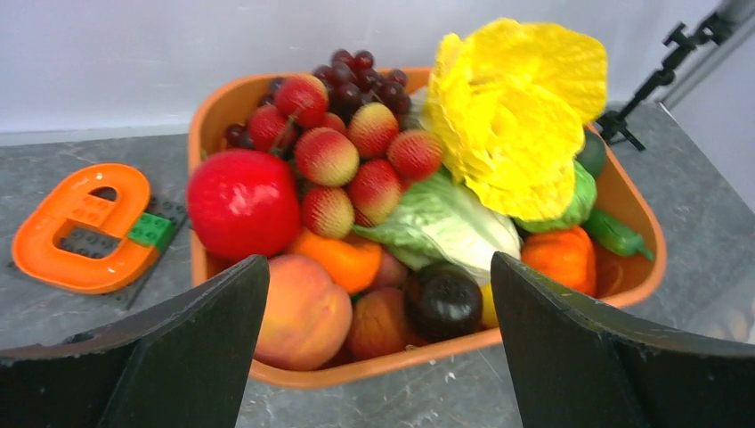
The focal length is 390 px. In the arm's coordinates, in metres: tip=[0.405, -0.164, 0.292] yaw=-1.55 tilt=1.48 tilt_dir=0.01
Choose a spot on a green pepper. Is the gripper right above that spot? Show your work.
Green pepper: pixel (614, 235)
Going straight down, the gripper lands at: (336, 391)
Offset right in the image ≈ 0.230 m
Offset up in the image ≈ 0.107 m
Image right, in the arm's axes = (cos(yaw), sin(yaw)) = (cos(-1.55), sin(-1.55)) = (0.021, -1.000)
Image up, in the arm's axes = (-sin(yaw), cos(yaw)) = (1.000, 0.021)
Move = offset right × image right + offset up × image up = 0.230 × (0.021, -1.000) + 0.107 × (1.000, 0.021) = (0.112, -0.228) m
Goal = tip + move = (0.405, -0.164) + (0.112, -0.228) = (0.517, -0.392) m
Distance to move = √(0.112² + (-0.228)²) = 0.254 m
Lined up (within 0.02 m)? 0.254 ≥ 0.02, so no
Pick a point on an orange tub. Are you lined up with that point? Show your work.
Orange tub: pixel (226, 109)
Going straight down, the gripper lands at: (336, 391)
Offset right in the image ≈ -0.121 m
Offset up in the image ≈ 0.204 m
Image right, in the arm's axes = (cos(yaw), sin(yaw)) = (cos(-1.55), sin(-1.55)) = (0.021, -1.000)
Image up, in the arm's axes = (-sin(yaw), cos(yaw)) = (1.000, 0.021)
Move = offset right × image right + offset up × image up = -0.121 × (0.021, -1.000) + 0.204 × (1.000, 0.021) = (0.201, 0.125) m
Goal = tip + move = (0.405, -0.164) + (0.201, 0.125) = (0.606, -0.039) m
Distance to move = √(0.201² + 0.125²) = 0.237 m
Lined up (within 0.02 m)? 0.237 ≥ 0.02, so no
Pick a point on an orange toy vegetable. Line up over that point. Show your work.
Orange toy vegetable: pixel (556, 251)
Going straight down, the gripper lands at: (336, 391)
Offset right in the image ≈ 0.173 m
Offset up in the image ≈ 0.089 m
Image right, in the arm's axes = (cos(yaw), sin(yaw)) = (cos(-1.55), sin(-1.55)) = (0.021, -1.000)
Image up, in the arm's axes = (-sin(yaw), cos(yaw)) = (1.000, 0.021)
Move = offset right × image right + offset up × image up = 0.173 × (0.021, -1.000) + 0.089 × (1.000, 0.021) = (0.093, -0.171) m
Goal = tip + move = (0.405, -0.164) + (0.093, -0.171) = (0.498, -0.335) m
Distance to move = √(0.093² + (-0.171)²) = 0.195 m
Lined up before the move (within 0.02 m)? 0.195 ≥ 0.02, so no
